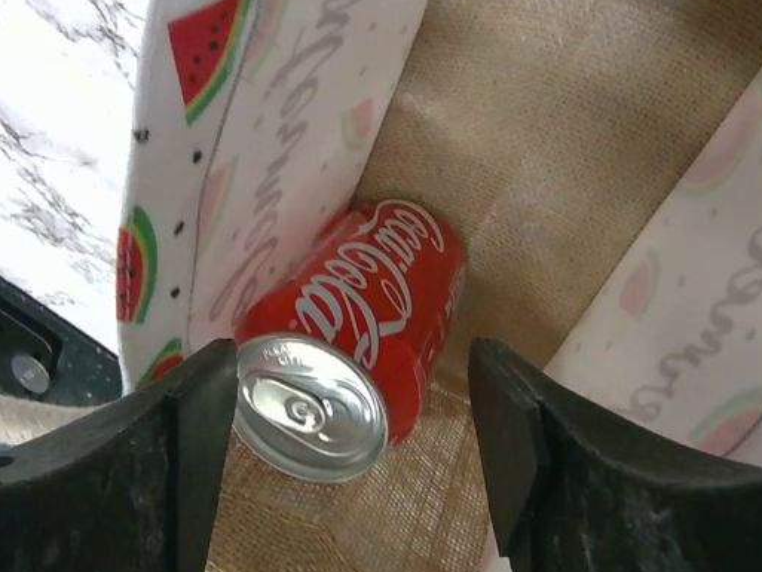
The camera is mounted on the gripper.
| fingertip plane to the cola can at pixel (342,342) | 1 centimetre |
